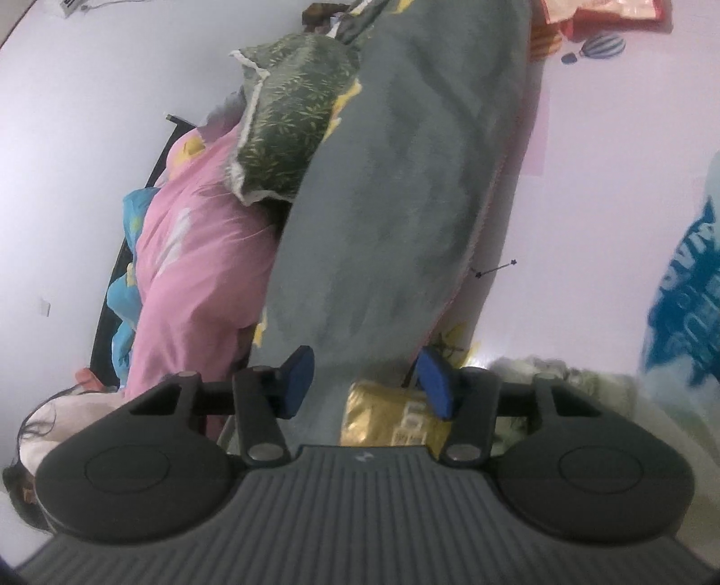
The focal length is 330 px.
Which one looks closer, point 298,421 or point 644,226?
point 644,226

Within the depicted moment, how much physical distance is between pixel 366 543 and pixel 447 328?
18.1 centimetres

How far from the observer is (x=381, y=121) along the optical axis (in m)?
0.216

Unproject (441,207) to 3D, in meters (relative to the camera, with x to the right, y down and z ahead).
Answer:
(0.046, -0.041, 0.196)

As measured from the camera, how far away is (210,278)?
322 mm

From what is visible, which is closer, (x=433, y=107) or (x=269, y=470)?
(x=269, y=470)

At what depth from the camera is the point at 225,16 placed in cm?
173.4

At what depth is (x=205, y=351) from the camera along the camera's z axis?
33.2 cm

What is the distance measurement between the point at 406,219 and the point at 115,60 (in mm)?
2493

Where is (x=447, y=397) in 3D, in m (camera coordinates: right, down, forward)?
(0.023, 0.033, 0.086)

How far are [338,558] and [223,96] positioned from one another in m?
2.424

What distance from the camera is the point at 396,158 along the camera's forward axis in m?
0.209

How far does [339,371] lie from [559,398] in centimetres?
13.9

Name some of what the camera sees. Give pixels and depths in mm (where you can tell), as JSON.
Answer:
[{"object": "pack", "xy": [396, 414], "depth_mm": 161}, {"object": "blue-printed packet", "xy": [688, 288]}]

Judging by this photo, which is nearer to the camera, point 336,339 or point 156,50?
point 336,339

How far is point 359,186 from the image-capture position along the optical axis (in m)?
0.214

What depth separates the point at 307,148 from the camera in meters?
0.371

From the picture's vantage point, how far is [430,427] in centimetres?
15.5
